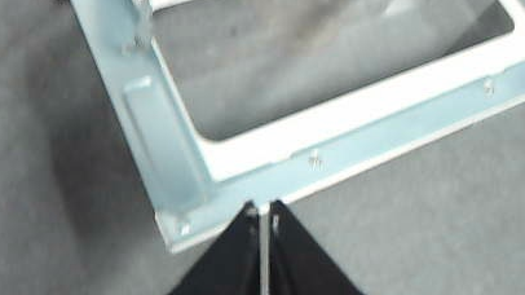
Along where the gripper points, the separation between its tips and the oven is 24.6 cm.
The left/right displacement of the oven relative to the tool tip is 0.8 cm to the right.
